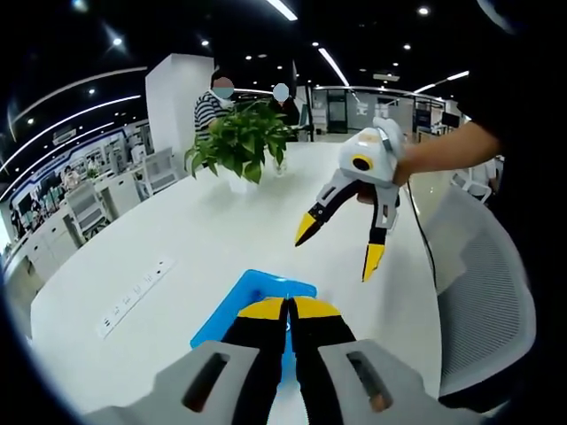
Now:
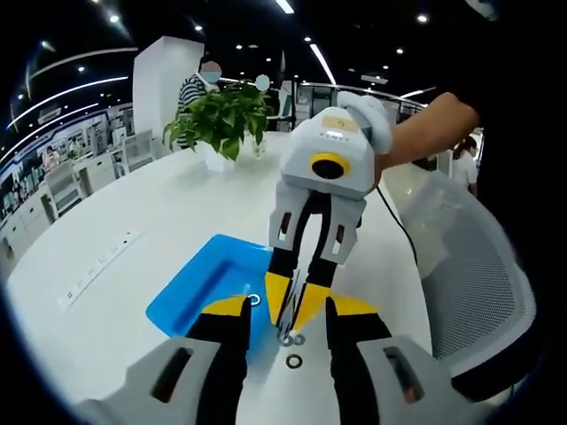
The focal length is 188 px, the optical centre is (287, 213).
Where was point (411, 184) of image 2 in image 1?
[433, 182]
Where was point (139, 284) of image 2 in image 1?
[178, 313]
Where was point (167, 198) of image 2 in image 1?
[196, 225]
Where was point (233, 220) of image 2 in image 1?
[262, 247]
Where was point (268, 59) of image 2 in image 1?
[280, 67]
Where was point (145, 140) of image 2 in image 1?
[165, 157]
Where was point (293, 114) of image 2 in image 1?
[311, 122]
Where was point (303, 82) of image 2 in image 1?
[316, 87]
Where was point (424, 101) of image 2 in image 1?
[438, 94]
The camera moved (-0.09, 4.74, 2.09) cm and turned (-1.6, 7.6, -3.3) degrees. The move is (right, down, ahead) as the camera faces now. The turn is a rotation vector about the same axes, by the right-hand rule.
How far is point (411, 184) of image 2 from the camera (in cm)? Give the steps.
Same point in image 1: (433, 182)
Lens distortion: too large to triangulate
Estimated depth ≈ 289.2 cm
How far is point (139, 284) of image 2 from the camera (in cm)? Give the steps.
Same point in image 1: (178, 313)
Lens distortion: too large to triangulate
Estimated depth ≈ 22.1 cm
